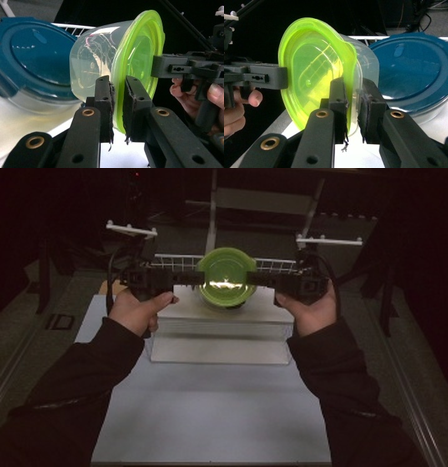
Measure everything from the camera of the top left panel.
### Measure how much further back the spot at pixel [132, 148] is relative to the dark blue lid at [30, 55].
0.370 m.

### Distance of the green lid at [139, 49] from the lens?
0.167 m.

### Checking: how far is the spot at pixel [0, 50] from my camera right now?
0.162 m.

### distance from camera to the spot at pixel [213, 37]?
0.211 m.

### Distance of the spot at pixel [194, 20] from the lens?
0.998 m.

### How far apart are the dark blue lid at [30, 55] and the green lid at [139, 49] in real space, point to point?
0.133 m.

